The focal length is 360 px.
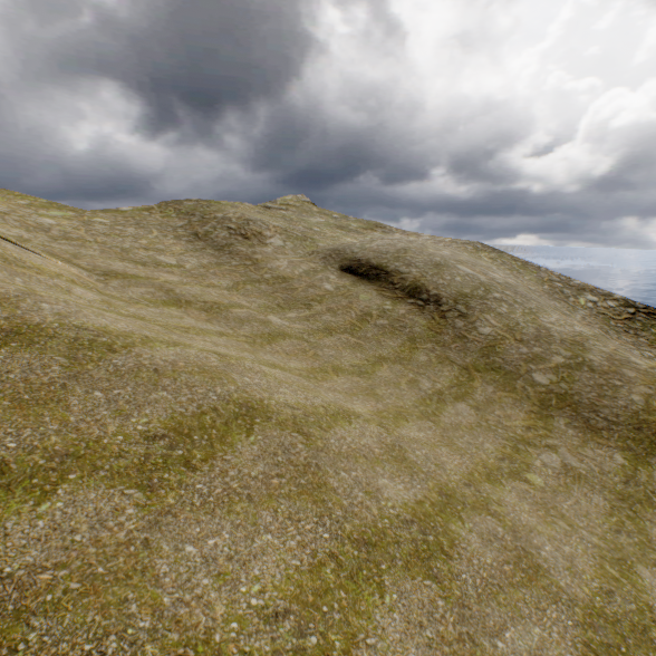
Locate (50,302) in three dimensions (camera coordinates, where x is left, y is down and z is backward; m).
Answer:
(6.13, -0.55, -7.71)

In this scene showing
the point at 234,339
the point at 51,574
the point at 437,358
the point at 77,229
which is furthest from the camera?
the point at 77,229

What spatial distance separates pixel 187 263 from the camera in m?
21.3

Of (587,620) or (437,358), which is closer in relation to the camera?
(587,620)

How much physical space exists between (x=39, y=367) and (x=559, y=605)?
396 inches

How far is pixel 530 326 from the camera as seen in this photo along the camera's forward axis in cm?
2008

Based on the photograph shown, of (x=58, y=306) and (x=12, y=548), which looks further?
(x=58, y=306)

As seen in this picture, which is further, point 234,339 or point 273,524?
point 234,339

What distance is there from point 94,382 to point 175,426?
1694 millimetres

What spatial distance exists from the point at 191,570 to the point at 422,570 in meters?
3.60

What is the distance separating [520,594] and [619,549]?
460 cm

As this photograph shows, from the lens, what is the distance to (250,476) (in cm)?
575

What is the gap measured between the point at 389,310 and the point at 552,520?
13.1 m

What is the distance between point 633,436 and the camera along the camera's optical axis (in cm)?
1346

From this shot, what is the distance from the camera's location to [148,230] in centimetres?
2587

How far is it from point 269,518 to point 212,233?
2558 cm

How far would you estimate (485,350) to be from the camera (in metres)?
17.6

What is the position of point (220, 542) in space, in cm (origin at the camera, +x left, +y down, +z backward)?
(142, 282, -460)

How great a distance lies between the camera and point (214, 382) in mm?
7283

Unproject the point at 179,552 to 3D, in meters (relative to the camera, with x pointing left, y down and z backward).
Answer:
(1.82, 2.74, -4.26)

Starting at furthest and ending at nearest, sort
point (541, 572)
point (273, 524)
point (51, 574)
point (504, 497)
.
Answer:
point (504, 497)
point (541, 572)
point (273, 524)
point (51, 574)

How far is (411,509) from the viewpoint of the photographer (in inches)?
270

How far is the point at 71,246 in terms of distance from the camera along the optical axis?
17662 millimetres
